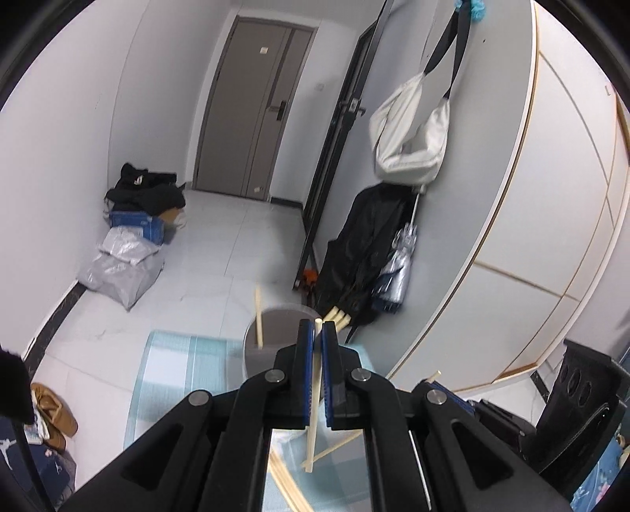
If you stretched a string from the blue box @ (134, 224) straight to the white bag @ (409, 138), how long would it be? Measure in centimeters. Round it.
131 cm
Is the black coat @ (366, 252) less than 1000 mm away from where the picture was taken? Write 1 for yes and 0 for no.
1
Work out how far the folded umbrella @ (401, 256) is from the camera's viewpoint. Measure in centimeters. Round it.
57 cm
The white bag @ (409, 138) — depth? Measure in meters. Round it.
0.51 m
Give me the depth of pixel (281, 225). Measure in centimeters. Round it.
212 cm
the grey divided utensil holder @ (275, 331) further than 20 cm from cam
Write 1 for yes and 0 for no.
1
